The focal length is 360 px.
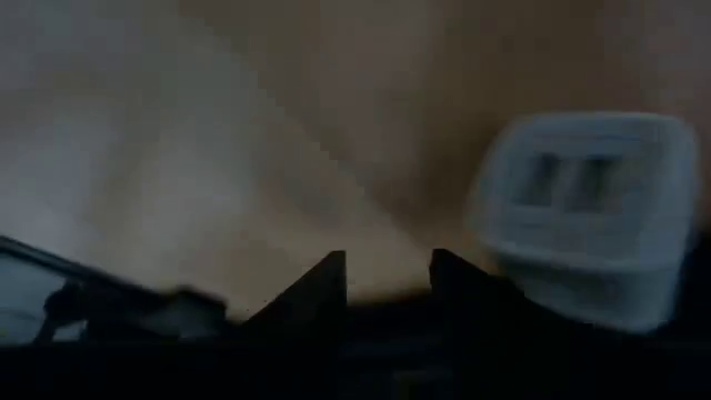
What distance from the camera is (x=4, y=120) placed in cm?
9.6

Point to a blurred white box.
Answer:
(589,211)

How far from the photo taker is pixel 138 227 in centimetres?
12.9

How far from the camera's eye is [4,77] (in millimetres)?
87

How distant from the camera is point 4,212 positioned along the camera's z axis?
0.127m

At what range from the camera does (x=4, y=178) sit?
0.372 ft
